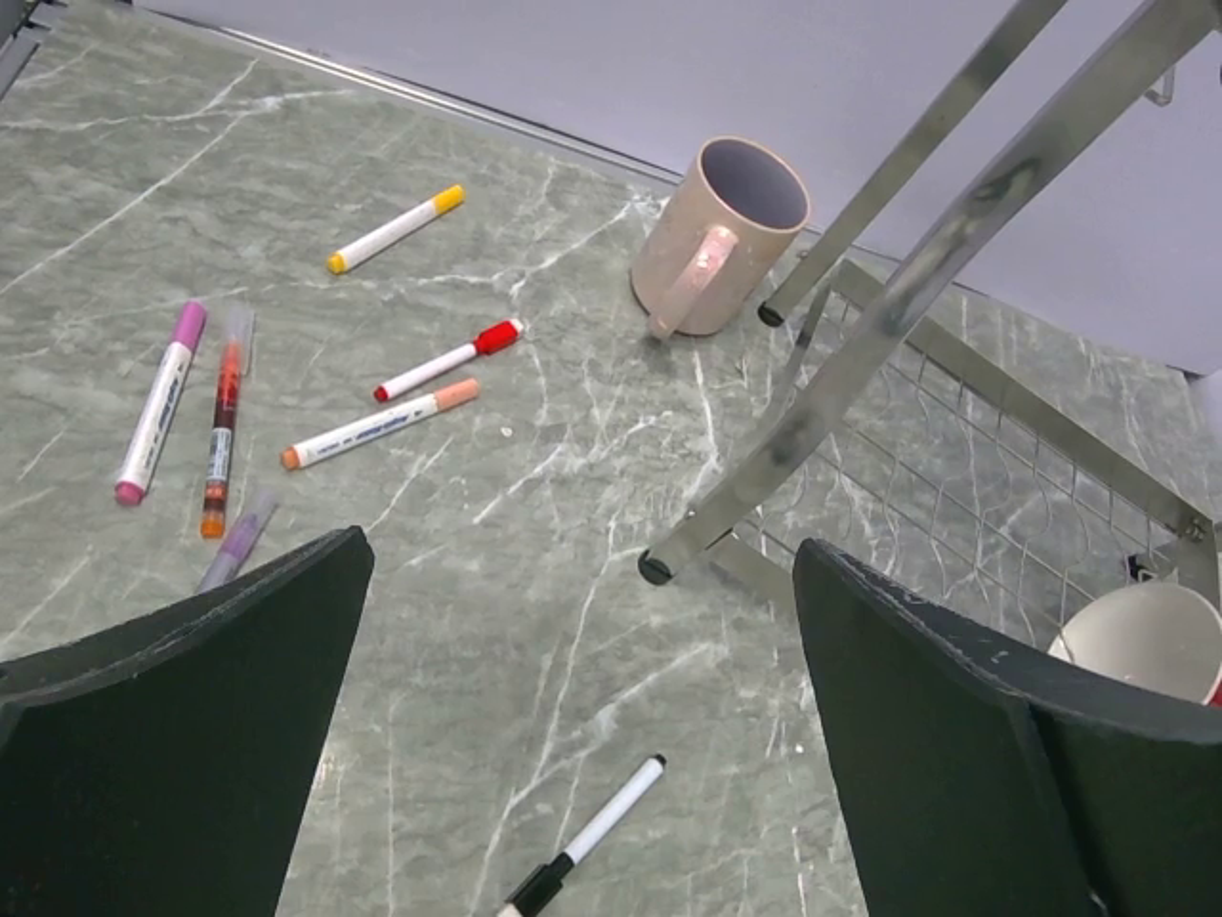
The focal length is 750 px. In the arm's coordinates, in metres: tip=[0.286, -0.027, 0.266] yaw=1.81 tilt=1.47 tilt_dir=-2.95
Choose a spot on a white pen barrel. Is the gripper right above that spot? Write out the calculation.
White pen barrel: at (646, 774)
Where the gripper would land: (391, 776)
Gap right in the image ≈ 0.127 m
Gap up in the image ≈ 0.010 m
Image right, in the arm's axes = (cos(yaw), sin(yaw)) = (cos(1.81), sin(1.81)) = (-0.237, 0.972)
Image up, in the arm's axes = (-sin(yaw), cos(yaw)) = (-0.972, -0.237)
Move = gap right × image right + gap up × image up = 0.127 × (-0.237, 0.972) + 0.010 × (-0.972, -0.237) = (-0.040, 0.121) m
Goal = tip + move = (0.286, -0.027) + (-0.040, 0.121) = (0.246, 0.094) m
Distance to move = √((-0.040)² + 0.121²) = 0.127 m
Lined up (within 0.02 m)? 0.127 ≥ 0.02, so no
